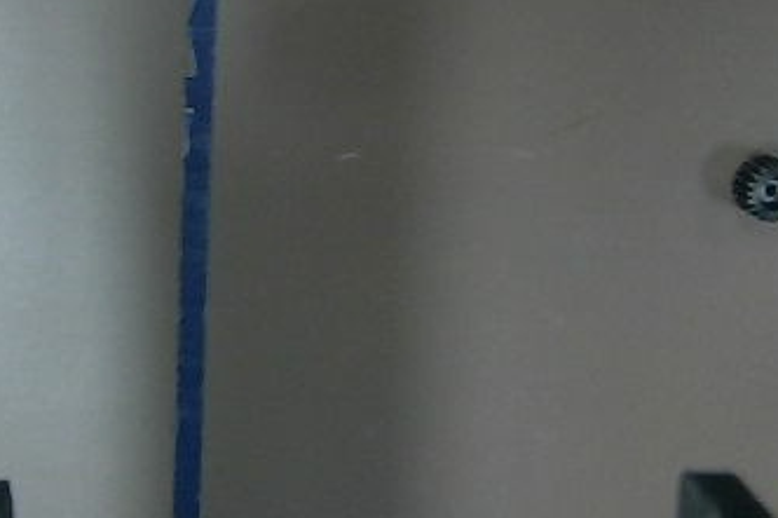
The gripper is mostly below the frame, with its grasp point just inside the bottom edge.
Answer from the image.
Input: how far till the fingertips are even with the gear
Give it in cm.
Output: 22.4
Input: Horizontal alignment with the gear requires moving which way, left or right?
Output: right
